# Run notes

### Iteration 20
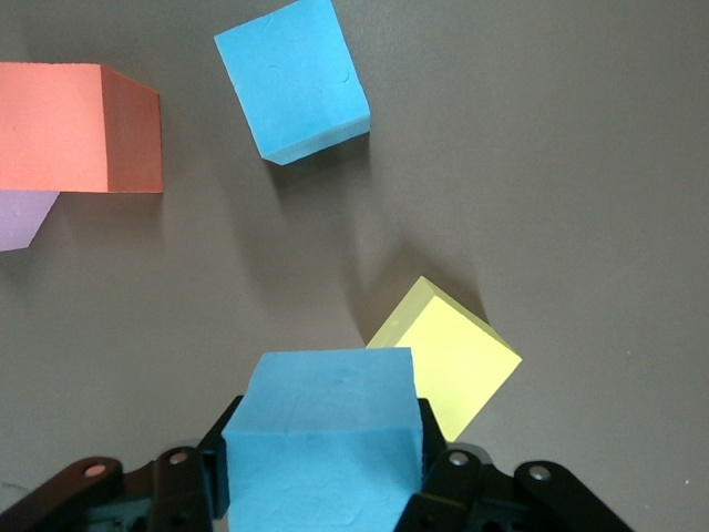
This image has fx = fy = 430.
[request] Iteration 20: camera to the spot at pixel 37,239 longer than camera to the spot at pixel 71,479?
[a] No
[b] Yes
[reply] b

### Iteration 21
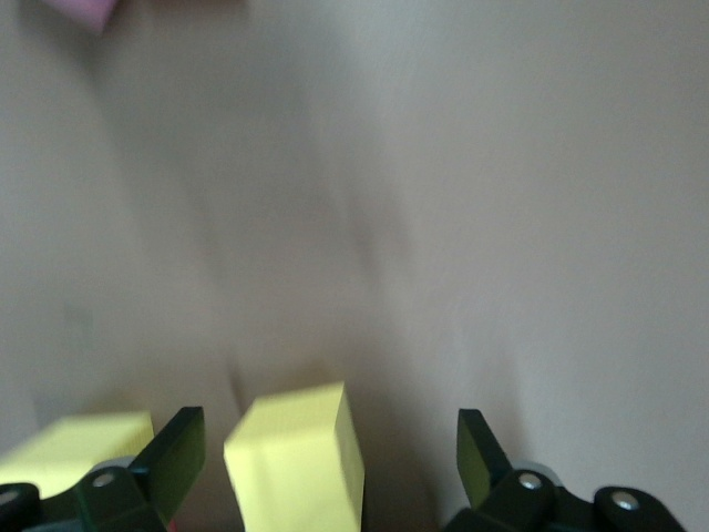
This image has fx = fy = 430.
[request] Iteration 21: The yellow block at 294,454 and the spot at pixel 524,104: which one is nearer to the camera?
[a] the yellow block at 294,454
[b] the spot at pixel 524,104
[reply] a
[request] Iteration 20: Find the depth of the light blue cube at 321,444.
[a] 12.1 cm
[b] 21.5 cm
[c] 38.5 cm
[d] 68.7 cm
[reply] a
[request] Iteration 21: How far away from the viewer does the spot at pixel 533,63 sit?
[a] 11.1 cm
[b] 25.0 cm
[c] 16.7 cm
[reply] b
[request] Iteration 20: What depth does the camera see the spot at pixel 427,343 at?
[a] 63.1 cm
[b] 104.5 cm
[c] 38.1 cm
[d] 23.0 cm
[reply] d
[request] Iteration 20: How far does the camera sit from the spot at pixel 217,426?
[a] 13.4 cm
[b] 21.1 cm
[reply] a
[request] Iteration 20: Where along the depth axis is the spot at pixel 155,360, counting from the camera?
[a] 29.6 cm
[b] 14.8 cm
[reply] a
